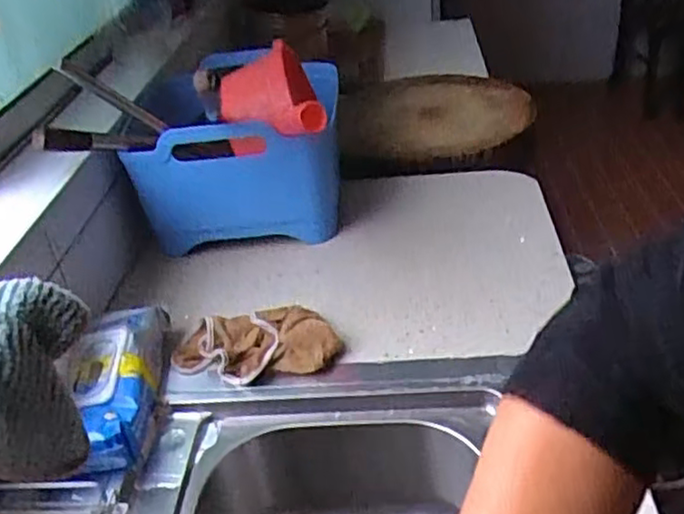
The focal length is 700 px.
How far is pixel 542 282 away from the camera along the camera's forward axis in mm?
874

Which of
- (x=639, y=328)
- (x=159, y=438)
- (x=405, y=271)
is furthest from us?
(x=405, y=271)

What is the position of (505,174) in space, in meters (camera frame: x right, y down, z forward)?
(0.257, -0.129, 1.093)

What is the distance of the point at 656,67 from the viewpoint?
8.239 feet

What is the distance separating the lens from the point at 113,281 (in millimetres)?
908

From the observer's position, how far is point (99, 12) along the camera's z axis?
1.24 meters

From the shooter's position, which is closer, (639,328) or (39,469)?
(639,328)

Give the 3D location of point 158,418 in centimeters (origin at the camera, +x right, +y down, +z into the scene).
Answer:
(-19.9, 17.5, 75.6)

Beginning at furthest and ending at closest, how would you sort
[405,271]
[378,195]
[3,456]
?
1. [378,195]
2. [405,271]
3. [3,456]

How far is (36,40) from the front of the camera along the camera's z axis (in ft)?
3.42

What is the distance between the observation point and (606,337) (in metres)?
0.33

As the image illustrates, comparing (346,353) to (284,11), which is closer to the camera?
(346,353)

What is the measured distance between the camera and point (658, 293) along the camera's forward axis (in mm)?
314

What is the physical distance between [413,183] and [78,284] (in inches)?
20.13

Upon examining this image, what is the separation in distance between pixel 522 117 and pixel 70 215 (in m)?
0.74

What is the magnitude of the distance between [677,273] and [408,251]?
25.00 inches

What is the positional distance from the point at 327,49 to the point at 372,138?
0.75m

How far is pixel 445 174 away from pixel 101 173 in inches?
20.19

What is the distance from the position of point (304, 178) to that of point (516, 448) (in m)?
0.65

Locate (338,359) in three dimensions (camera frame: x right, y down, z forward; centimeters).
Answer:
(-0.4, 11.4, 78.0)

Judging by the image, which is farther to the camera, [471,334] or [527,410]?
[471,334]

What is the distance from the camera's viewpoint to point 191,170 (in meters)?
0.91

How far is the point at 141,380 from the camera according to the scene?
0.74 meters
